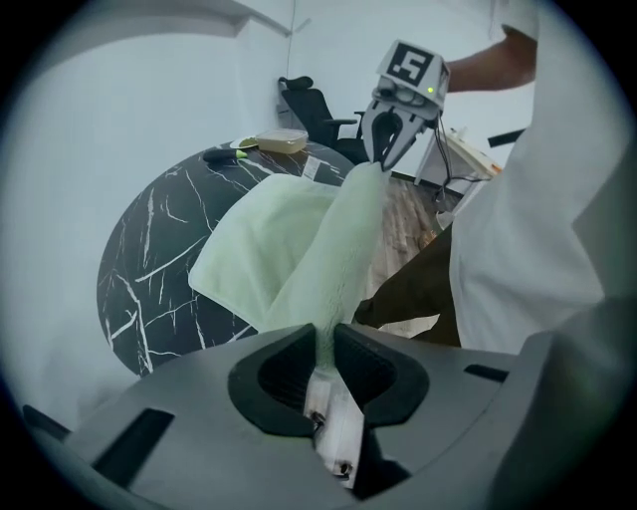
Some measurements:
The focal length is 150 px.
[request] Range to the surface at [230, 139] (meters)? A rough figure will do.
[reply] 0.76 m
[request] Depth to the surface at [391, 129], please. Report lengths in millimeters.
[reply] 206 mm
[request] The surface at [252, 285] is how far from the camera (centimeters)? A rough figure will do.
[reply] 19 cm
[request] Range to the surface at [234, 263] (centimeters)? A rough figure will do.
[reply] 20 cm
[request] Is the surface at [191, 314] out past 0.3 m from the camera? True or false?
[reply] False
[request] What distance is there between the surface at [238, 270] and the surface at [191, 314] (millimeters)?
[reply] 93 mm
